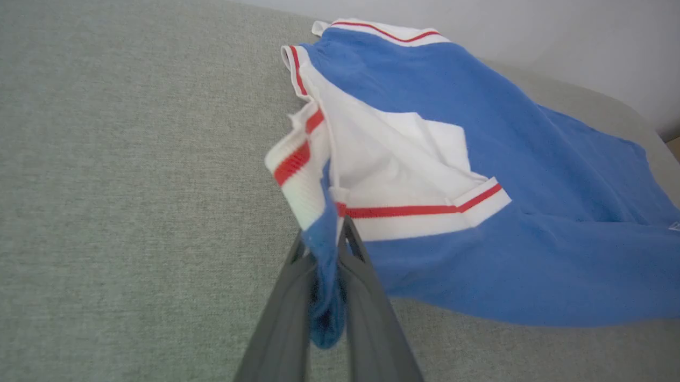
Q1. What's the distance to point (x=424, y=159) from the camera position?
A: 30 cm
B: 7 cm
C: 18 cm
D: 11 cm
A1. C

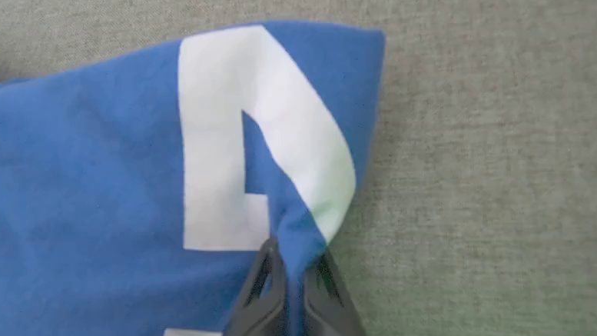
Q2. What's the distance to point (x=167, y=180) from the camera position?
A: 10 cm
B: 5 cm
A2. A

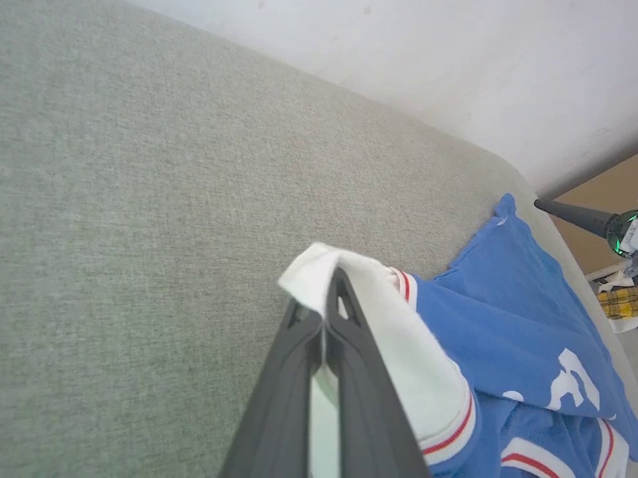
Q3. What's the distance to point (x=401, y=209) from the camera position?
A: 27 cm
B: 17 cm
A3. A

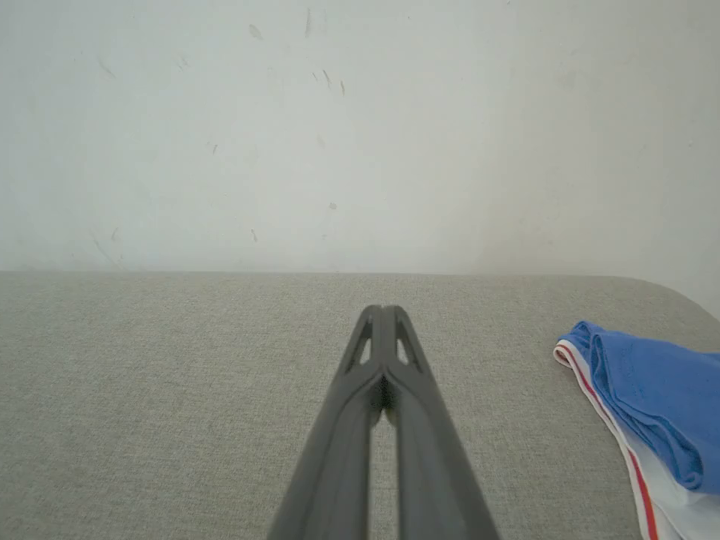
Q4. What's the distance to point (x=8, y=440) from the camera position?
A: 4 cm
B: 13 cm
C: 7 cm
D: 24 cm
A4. D

